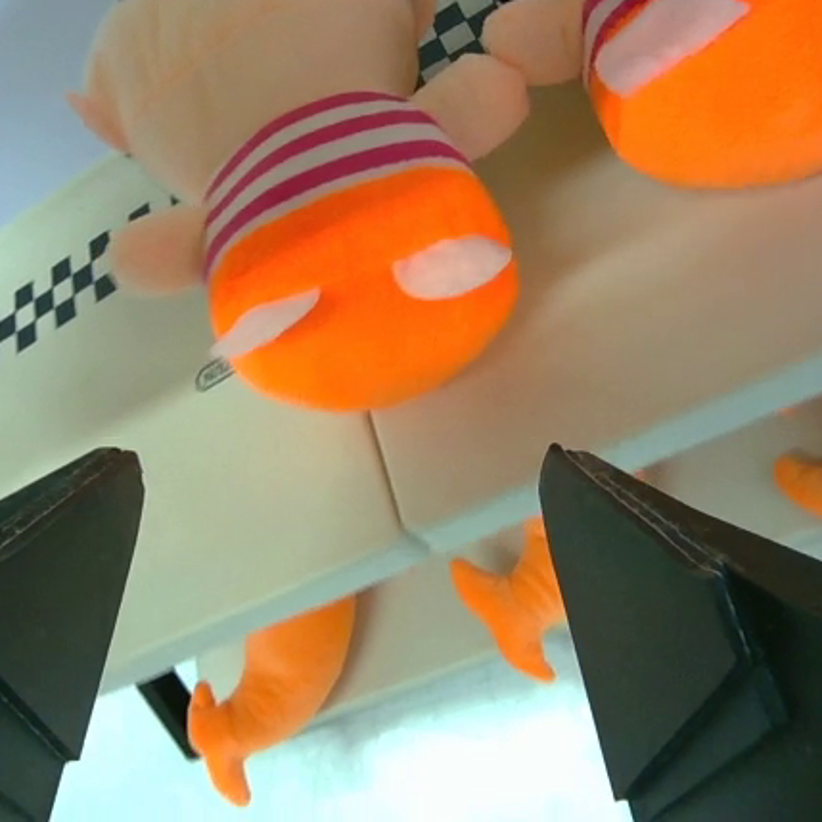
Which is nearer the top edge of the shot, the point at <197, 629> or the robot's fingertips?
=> the robot's fingertips
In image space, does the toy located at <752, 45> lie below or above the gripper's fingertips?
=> above
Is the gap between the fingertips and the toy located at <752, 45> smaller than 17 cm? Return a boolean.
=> true
